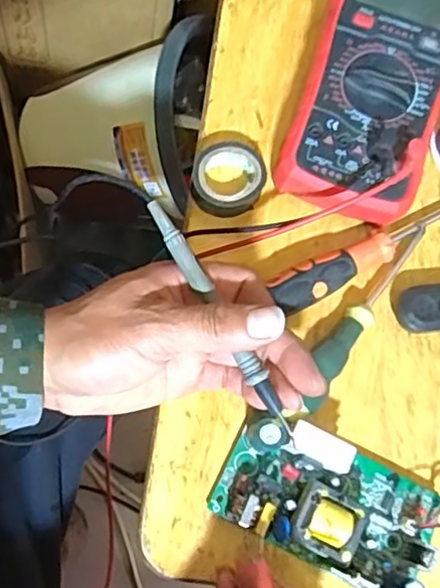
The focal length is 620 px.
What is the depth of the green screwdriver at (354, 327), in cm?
38.4
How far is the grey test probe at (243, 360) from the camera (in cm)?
32.3
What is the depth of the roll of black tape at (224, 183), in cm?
40.4
